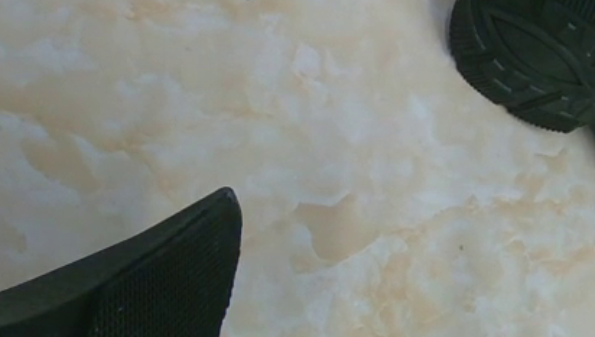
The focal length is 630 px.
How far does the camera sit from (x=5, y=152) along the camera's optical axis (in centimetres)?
24.6

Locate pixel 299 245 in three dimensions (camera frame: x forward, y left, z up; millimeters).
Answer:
(279, -2, -33)

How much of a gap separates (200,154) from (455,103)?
0.140m

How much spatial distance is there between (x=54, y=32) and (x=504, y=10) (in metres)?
0.196

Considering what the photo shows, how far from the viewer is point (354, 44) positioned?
1.024 ft

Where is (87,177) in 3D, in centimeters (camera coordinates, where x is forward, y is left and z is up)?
(25.4, 7.6, -0.2)

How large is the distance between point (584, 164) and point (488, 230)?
0.090m

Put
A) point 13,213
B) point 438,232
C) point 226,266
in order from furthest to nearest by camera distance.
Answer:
point 438,232 → point 13,213 → point 226,266

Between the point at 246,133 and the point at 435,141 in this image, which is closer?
the point at 246,133

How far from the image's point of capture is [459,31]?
317 mm

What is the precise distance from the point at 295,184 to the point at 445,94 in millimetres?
101

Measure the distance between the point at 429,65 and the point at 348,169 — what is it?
79mm

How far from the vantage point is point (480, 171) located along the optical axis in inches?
12.80

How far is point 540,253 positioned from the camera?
0.328 m

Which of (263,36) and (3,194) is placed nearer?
(3,194)

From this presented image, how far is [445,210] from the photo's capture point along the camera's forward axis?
0.310 meters

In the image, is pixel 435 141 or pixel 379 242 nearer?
pixel 379 242

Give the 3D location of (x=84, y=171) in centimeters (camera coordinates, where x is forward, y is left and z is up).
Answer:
(25.4, 7.7, 0.0)

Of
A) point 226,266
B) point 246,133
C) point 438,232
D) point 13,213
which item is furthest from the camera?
point 438,232

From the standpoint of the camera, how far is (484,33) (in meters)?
0.304

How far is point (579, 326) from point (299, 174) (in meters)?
0.179

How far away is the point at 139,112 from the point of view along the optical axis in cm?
26.6

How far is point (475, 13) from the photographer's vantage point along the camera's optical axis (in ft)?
0.993
